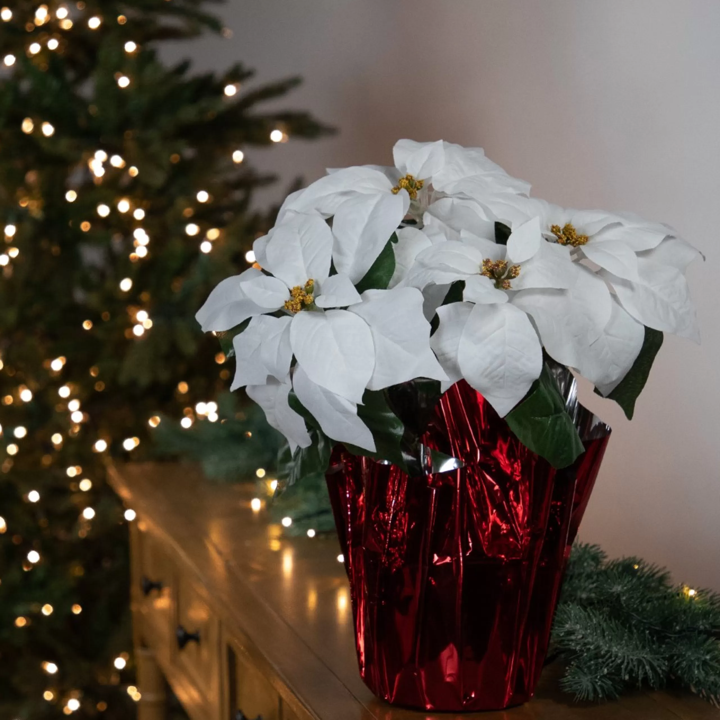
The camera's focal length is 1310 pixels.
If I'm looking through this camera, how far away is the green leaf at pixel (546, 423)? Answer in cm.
Around 88.2 centimeters.
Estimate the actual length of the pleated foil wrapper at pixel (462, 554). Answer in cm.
close to 26.8 centimeters
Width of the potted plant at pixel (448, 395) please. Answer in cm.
Around 32.5 centimeters across.
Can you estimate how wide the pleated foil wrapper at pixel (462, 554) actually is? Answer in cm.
About 17.2 centimeters.
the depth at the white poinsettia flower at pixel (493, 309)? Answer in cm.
Depth: 85.5 centimeters.
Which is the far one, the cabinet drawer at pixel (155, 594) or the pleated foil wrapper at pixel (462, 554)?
The cabinet drawer is further.
